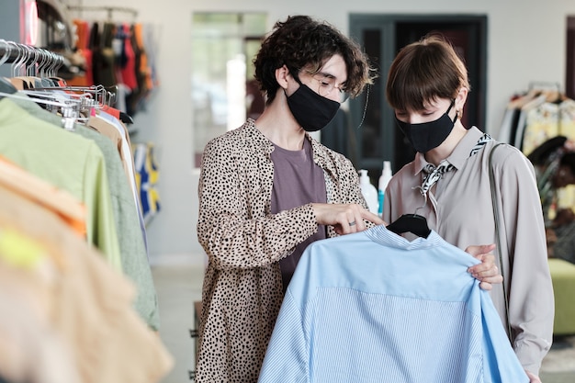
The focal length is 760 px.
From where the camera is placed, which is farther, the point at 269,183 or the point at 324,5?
the point at 324,5

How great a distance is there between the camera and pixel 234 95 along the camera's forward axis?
7648mm

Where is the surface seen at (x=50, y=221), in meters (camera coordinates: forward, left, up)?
(0.85, 0.27, -0.03)

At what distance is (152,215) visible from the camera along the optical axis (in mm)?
6785

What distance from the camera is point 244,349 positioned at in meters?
1.94

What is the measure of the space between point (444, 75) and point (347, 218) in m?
0.48

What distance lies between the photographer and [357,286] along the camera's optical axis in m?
1.83

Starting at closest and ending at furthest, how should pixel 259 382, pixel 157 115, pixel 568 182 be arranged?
pixel 259 382, pixel 568 182, pixel 157 115

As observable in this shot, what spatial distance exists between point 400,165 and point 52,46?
16.5 feet

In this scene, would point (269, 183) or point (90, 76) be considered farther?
point (90, 76)

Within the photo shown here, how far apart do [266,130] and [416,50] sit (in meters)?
0.45

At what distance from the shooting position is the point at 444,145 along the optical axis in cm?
203

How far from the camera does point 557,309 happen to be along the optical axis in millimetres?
4625

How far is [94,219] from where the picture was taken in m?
1.27

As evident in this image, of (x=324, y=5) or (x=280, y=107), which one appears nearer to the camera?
(x=280, y=107)

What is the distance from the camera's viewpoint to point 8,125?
1.22 m

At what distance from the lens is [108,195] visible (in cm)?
129

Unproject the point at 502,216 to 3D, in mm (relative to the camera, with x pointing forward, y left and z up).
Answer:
(1875, -530, -61)

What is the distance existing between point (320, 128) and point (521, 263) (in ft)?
2.01

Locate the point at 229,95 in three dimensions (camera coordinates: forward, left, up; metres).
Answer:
(7.65, 0.59, 0.97)

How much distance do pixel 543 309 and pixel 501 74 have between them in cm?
610

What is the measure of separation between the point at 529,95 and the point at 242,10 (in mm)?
2826

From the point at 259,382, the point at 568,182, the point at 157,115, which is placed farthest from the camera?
the point at 157,115
